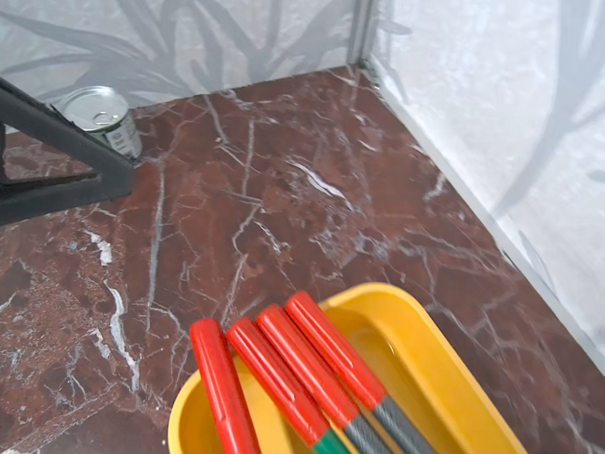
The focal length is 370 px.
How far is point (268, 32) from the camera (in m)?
0.600
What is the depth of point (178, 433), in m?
0.283
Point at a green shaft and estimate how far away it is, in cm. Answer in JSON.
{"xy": [331, 451], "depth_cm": 28.8}
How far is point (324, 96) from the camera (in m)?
0.614
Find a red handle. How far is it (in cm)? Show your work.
Position in the image: (320, 330)
Edge pixels: (291, 297), (380, 402)
Size in the image = √((380 - 291)² + (402 - 297)²) = 138 px
True size ≈ 11.2 cm
Distance from the camera = focal length · true size / size in the image = 370 · 11.2 / 138 = 30.0 cm
